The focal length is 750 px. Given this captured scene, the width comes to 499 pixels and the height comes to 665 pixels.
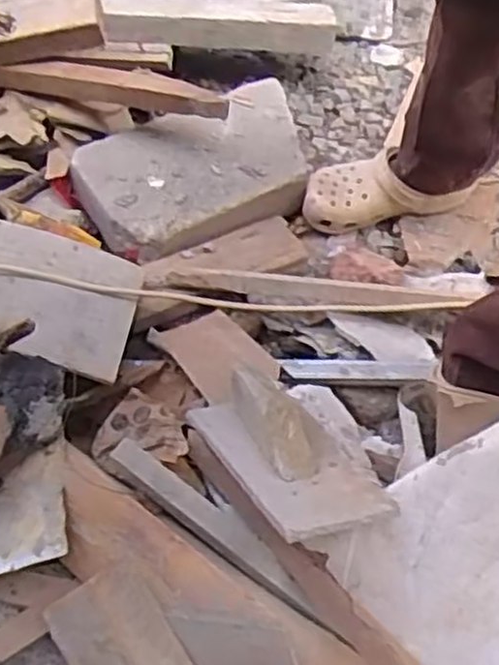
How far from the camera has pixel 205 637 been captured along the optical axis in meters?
0.58

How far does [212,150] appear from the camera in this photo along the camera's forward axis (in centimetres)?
101.3

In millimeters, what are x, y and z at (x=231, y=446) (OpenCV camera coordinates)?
(-19, 111, 726)

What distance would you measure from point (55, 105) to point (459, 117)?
1.700 ft

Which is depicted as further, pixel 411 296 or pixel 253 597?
pixel 411 296

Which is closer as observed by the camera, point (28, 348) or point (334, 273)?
point (28, 348)

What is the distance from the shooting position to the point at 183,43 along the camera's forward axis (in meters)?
1.09

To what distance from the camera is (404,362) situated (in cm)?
89.9

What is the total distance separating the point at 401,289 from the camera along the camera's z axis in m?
0.95

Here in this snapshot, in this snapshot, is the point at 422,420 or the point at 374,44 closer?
the point at 422,420

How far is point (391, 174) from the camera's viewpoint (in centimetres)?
102.2

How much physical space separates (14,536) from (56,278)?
11.78 inches

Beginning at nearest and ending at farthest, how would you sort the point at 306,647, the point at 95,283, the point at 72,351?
the point at 306,647 < the point at 72,351 < the point at 95,283

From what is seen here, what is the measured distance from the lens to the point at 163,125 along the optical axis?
3.410 ft

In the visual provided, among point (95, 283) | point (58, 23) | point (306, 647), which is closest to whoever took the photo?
point (306, 647)

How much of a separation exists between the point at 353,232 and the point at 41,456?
1.802 ft

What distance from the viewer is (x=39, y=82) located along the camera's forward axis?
0.98 metres

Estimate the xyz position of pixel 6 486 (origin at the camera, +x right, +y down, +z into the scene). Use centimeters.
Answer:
(-22.6, 14.3, 68.0)

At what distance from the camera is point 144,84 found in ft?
3.43

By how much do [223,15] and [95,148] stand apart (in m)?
0.30

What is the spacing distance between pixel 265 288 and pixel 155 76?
0.38 m

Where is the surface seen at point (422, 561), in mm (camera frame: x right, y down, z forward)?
(130, 174, 574)

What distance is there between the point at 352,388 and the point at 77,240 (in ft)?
1.21
